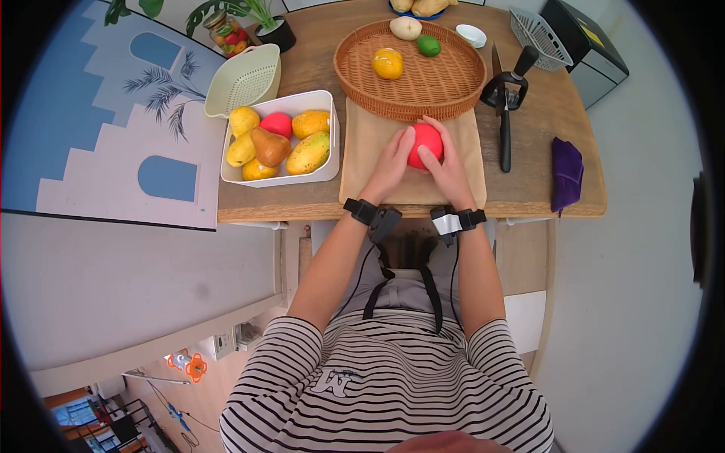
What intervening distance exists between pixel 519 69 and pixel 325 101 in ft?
1.406

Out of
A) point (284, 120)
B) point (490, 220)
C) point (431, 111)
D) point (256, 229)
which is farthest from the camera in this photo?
point (256, 229)

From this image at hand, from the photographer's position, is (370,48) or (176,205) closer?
(176,205)

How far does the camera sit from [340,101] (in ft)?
1.585

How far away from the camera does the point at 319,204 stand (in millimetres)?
482

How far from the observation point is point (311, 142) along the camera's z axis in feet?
1.338

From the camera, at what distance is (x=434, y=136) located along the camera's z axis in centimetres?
34.3

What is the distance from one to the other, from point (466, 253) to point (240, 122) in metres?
0.495

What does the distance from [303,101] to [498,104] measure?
445 mm

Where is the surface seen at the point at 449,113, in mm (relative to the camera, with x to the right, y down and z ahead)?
(185, -229, 388)

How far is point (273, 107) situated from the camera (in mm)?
427

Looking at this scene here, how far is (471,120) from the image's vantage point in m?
0.408

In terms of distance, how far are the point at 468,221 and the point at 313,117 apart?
35.3 centimetres

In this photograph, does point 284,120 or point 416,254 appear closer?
point 284,120

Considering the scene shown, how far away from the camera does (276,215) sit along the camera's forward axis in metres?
0.493

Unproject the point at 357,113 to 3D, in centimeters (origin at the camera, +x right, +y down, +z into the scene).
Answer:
(0.6, -24.8, 45.2)

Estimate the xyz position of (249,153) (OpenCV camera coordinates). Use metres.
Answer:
(-0.211, -0.151, 0.414)

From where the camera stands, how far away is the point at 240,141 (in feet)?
1.332

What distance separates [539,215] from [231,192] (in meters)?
0.740

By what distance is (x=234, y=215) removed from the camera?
1.690 feet

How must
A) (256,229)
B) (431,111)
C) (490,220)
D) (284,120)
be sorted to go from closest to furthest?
(431,111) → (284,120) → (490,220) → (256,229)

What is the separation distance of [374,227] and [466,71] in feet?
1.472
